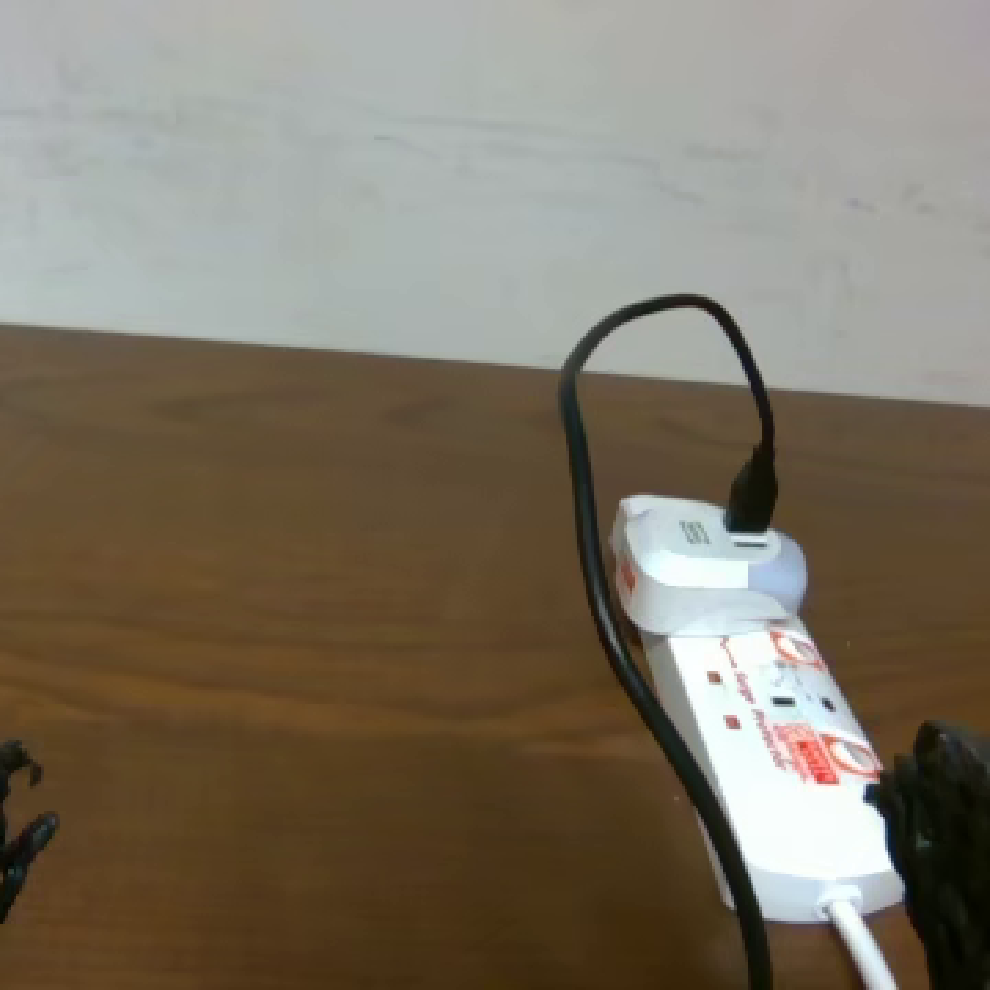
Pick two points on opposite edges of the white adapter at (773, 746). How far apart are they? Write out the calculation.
Actual span: about 15.6 cm
Opposite edges: (682, 502), (836, 911)
Span in the image = sqrt((836 - 682)^2 + (911 - 502)^2) = 437 px
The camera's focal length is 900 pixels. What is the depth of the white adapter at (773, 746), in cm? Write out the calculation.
Distance = focal length * actual span / span in the image = 900 * 15.6 / 437 = 32.1 cm
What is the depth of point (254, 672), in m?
0.346
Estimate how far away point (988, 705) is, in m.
0.376
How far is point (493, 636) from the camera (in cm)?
37.3
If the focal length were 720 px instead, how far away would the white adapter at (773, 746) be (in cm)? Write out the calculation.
Distance = focal length * actual span / span in the image = 720 * 15.6 / 437 = 25.7 cm
